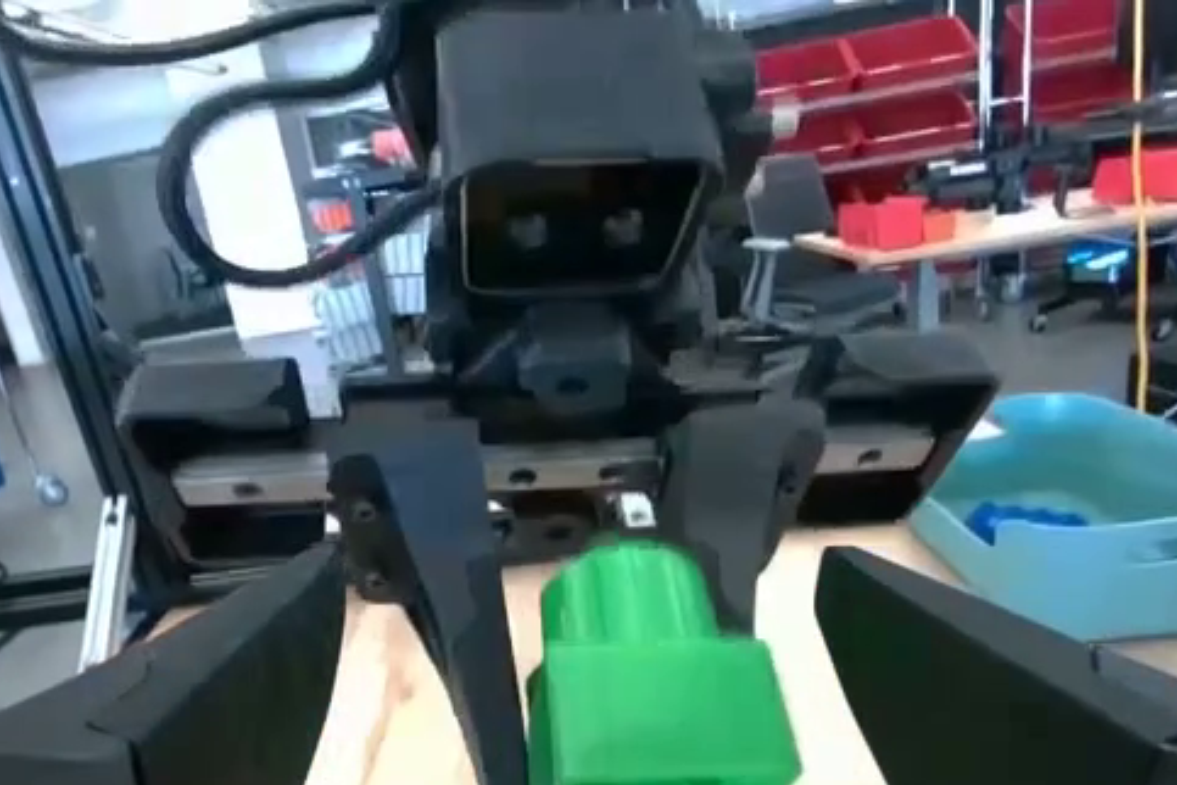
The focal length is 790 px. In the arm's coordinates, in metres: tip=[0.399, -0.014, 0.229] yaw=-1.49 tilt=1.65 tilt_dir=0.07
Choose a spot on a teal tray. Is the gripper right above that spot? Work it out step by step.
Teal tray: pixel (1148, 574)
Spot straight below the gripper: (595, 649)
Gap right in the picture ~ 0.281 m
Gap up in the picture ~ 0.256 m
Picture right, in the arm's axes = (cos(yaw), sin(yaw)) = (cos(-1.49), sin(-1.49)) = (0.081, -0.997)
Picture up, in the arm's axes = (-sin(yaw), cos(yaw)) = (0.997, 0.081)
Move = gap right * picture right + gap up * picture up = 0.281 * (0.081, -0.997) + 0.256 * (0.997, 0.081) = (0.278, -0.259) m
Target = tip + move = (0.399, -0.014) + (0.278, -0.259) = (0.677, -0.273) m
Length of the move = sqrt(0.278**2 + (-0.259)**2) = 0.380 m
Lined up (within 0.02 m)? 0.380 >= 0.02, so no
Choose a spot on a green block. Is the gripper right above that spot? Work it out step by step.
Green block: pixel (661, 739)
Spot straight below the gripper: (595, 649)
Gap right in the picture ~ 0.006 m
Gap up in the picture ~ -0.012 m
Picture right, in the arm's axes = (cos(yaw), sin(yaw)) = (cos(-1.49), sin(-1.49)) = (0.081, -0.997)
Picture up, in the arm's axes = (-sin(yaw), cos(yaw)) = (0.997, 0.081)
Move = gap right * picture right + gap up * picture up = 0.006 * (0.081, -0.997) + (-0.012) * (0.997, 0.081) = (-0.011, -0.007) m
Target = tip + move = (0.399, -0.014) + (-0.011, -0.007) = (0.388, -0.021) m
Length of the move = sqrt((-0.011)**2 + (-0.007)**2) = 0.013 m
Lined up (within 0.02 m)? 0.013 < 0.02, so yes
